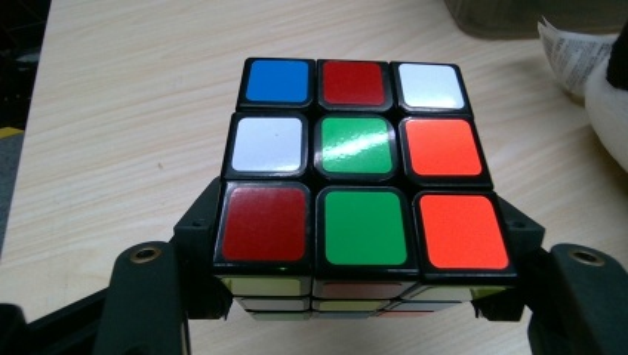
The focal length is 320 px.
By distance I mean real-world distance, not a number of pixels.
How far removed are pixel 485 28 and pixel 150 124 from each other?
269 millimetres

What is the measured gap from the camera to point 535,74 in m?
0.235

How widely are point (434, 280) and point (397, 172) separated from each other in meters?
0.020

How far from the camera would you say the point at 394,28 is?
10.86 inches

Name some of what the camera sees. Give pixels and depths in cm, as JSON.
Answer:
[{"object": "cube", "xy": [359, 178], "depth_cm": 5.9}]

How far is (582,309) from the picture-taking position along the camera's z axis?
49mm

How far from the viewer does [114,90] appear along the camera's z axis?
25.1cm

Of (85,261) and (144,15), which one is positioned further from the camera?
(144,15)

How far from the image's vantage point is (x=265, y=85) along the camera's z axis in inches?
2.76

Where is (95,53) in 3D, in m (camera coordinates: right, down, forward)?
(-0.192, -0.109, 0.281)

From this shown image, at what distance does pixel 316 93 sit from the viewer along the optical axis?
0.229 ft

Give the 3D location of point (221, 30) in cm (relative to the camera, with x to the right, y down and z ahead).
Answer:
(-8.3, -13.3, 28.8)

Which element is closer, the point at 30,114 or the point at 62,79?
the point at 30,114

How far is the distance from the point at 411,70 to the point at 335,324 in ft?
0.397

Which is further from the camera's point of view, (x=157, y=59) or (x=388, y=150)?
(x=157, y=59)

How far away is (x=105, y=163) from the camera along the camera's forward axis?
0.210 metres

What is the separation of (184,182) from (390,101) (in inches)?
6.40

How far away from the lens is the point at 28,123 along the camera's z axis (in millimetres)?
236
